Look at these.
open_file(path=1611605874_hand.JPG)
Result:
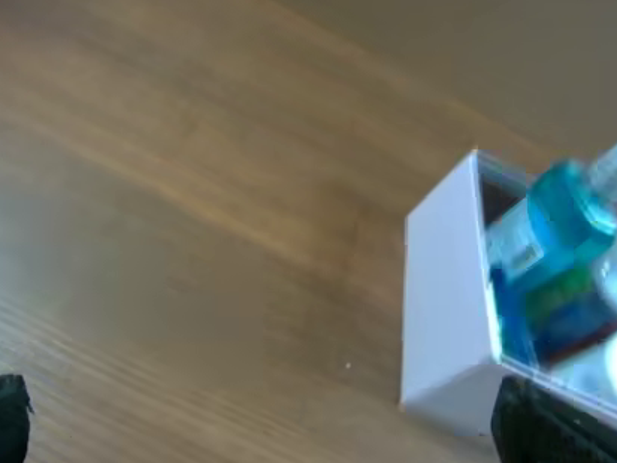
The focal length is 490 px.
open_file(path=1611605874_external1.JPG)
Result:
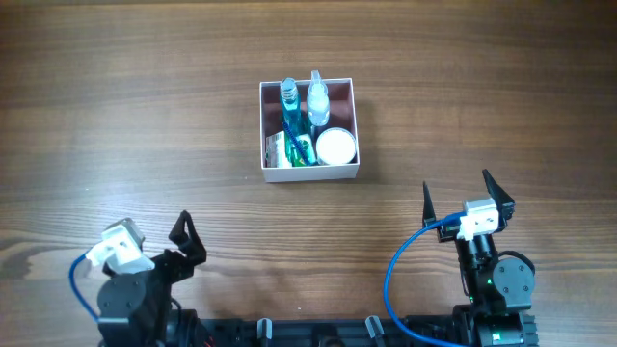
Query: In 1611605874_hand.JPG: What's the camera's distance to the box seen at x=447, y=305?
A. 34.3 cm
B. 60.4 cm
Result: A
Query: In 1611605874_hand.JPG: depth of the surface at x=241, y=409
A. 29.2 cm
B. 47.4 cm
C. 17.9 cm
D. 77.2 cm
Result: A
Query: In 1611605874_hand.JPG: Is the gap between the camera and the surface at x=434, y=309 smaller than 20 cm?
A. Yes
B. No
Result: B
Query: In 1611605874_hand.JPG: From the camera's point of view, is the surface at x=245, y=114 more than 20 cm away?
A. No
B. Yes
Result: B
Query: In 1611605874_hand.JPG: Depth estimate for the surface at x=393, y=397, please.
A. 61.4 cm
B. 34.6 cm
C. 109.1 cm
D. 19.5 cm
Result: B
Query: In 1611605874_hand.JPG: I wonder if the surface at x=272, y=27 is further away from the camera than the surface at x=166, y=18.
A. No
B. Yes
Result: B
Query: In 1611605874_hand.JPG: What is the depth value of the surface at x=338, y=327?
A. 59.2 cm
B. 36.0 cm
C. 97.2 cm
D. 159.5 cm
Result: B
